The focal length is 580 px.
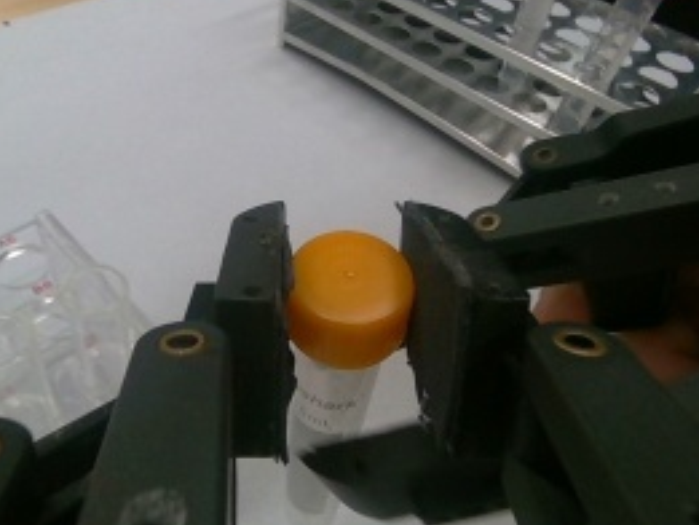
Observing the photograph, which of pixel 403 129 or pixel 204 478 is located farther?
pixel 403 129

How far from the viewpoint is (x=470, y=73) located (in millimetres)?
341

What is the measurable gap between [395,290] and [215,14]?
0.397 meters

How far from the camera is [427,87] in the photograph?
1.189 feet

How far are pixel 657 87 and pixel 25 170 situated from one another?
1.059ft

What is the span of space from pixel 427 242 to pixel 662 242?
64 millimetres

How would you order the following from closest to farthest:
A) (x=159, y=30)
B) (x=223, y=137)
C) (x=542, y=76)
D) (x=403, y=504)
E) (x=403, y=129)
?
(x=403, y=504)
(x=542, y=76)
(x=223, y=137)
(x=403, y=129)
(x=159, y=30)

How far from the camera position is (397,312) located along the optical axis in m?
0.098

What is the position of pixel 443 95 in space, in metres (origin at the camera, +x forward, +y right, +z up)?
(0.358, 0.056, 0.102)

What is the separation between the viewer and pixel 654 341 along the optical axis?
14.8 centimetres

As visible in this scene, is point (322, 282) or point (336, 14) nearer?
point (322, 282)

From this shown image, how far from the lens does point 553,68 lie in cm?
29.7

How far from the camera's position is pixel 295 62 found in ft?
1.309

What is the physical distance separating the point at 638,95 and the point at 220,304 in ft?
0.902

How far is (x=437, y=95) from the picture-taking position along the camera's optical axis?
35.9 centimetres

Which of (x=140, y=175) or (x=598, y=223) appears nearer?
(x=598, y=223)

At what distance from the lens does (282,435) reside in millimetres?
85

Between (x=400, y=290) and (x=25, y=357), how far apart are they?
112 millimetres

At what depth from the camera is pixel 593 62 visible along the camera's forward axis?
29.7cm

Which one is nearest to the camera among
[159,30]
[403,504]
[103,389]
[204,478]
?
[204,478]

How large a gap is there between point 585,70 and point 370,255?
0.789 feet

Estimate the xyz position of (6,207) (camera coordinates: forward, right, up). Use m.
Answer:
(0.273, -0.172, 0.027)

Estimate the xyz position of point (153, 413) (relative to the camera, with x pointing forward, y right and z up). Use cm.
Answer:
(5.9, -2.1, -1.6)
